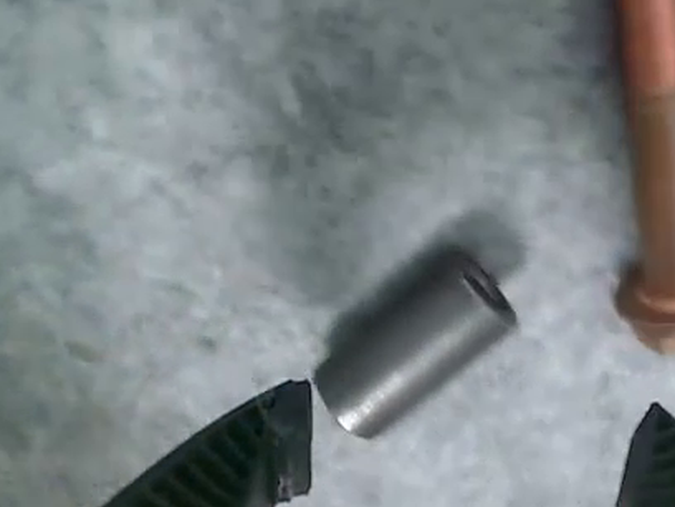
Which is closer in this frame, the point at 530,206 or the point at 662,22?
the point at 662,22

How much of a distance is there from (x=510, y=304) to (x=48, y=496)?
101 mm

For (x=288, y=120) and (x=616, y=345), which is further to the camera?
(x=616, y=345)

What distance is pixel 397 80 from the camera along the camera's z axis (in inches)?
4.58

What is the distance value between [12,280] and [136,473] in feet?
0.16

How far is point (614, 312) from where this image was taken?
143mm

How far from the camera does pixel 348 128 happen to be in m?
0.12

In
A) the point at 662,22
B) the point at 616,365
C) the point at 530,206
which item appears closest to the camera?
the point at 662,22

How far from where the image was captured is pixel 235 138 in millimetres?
119

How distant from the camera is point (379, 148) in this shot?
0.399ft

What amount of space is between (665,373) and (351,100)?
0.09 m

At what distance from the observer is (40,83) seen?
0.11 m

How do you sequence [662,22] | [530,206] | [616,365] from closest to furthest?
[662,22]
[530,206]
[616,365]

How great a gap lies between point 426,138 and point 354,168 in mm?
13

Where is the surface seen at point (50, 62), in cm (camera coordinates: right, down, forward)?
(-4.1, -2.7, 11.1)

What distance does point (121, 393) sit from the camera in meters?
0.14

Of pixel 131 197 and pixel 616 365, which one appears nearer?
pixel 131 197

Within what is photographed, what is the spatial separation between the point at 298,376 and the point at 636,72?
0.263 feet

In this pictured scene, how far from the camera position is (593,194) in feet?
0.42

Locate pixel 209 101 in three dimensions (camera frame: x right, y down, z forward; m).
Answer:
(-0.019, -0.023, 0.115)

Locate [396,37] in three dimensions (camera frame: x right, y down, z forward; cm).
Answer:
(0.9, -3.2, 11.3)

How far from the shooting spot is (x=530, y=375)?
0.492ft

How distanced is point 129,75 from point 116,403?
0.210ft
